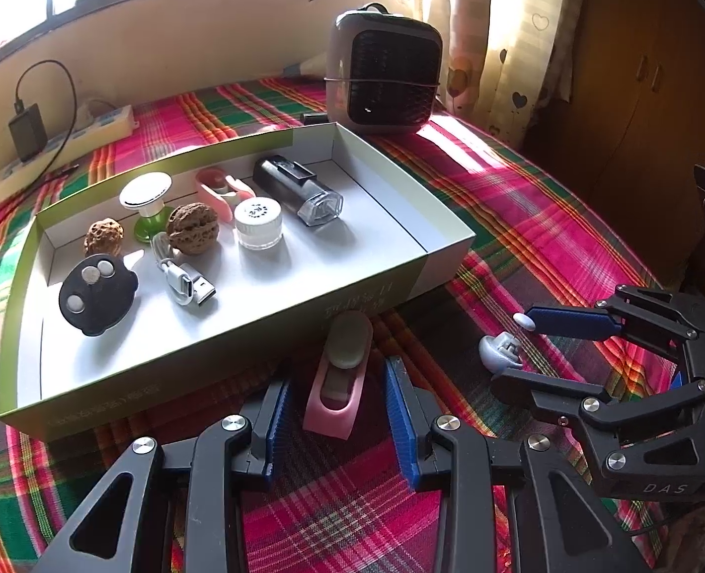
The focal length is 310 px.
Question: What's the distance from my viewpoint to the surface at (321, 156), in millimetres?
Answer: 232

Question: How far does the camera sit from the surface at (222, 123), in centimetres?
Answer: 28.7

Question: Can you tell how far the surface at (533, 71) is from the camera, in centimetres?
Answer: 57.3

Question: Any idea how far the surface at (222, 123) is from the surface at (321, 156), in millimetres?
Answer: 154

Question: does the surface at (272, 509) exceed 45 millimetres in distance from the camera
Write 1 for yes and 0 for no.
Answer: 1

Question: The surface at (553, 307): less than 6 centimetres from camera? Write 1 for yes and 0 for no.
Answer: 0

